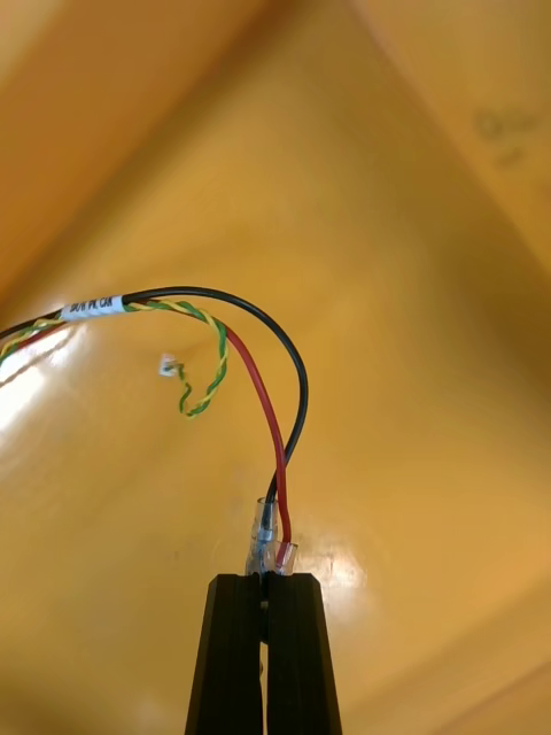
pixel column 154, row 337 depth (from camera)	6.1 inches
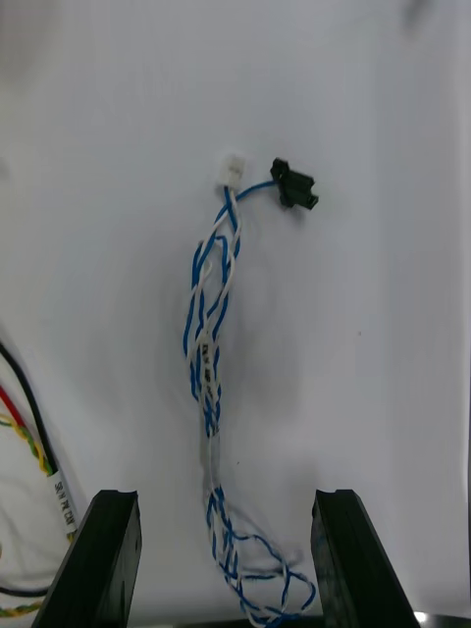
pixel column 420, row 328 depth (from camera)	4.5 inches
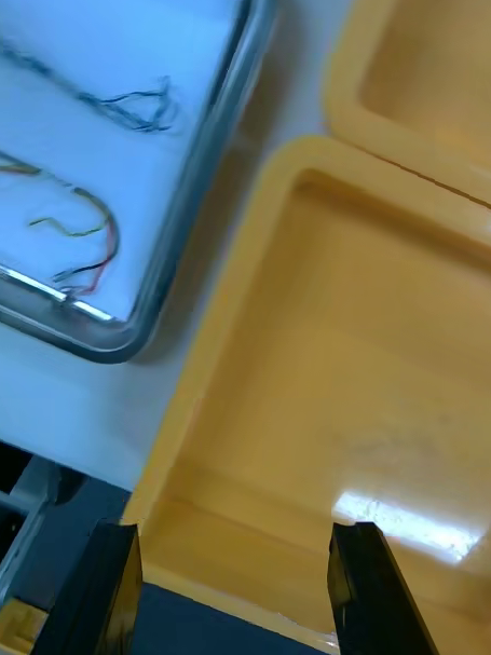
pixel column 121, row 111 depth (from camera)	10.1 inches
